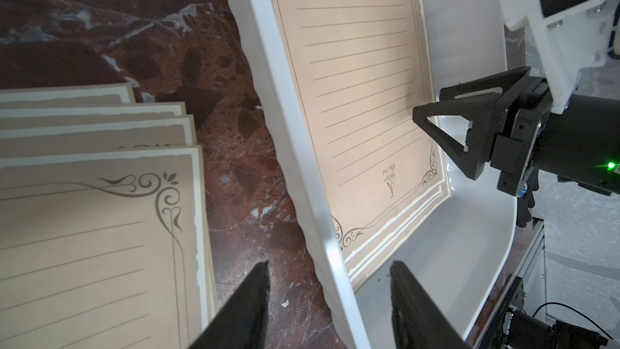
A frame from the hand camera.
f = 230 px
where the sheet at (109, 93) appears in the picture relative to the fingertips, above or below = above
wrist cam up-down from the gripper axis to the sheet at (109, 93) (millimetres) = up: 57
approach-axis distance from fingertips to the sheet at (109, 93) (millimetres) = 49
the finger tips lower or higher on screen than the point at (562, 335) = higher
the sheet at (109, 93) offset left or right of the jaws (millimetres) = left: 108
